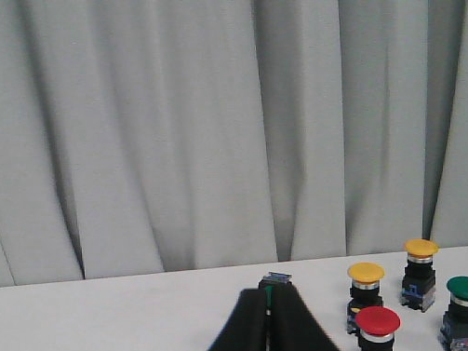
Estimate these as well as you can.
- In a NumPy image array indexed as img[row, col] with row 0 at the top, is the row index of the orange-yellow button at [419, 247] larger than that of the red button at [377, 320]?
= no
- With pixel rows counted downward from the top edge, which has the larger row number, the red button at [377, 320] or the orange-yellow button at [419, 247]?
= the red button
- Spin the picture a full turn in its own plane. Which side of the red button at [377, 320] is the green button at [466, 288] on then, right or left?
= right
